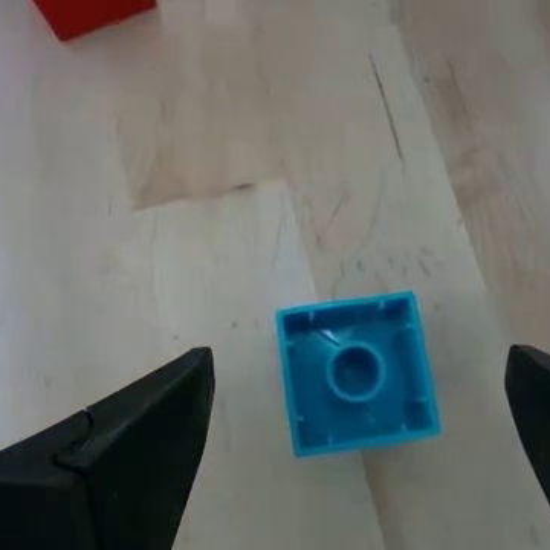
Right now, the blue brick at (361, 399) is 0.7 cm from the gripper tips.
